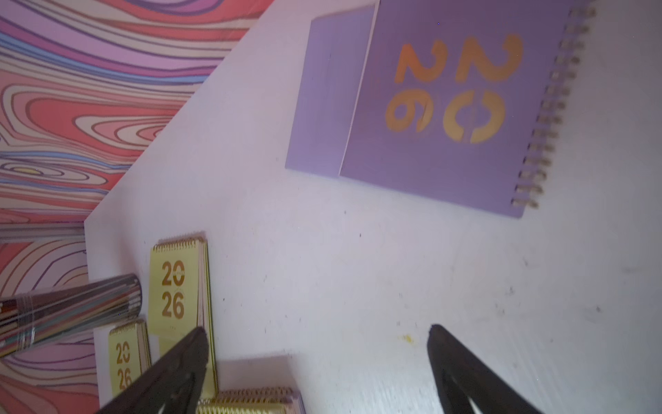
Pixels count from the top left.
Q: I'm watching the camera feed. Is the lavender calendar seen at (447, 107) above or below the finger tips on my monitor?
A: above
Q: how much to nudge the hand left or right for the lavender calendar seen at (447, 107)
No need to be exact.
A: right 96 mm
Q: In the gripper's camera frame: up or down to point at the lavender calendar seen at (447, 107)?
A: up
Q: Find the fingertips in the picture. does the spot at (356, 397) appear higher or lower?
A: lower
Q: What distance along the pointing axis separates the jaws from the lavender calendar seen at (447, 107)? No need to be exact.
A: approx. 129 mm
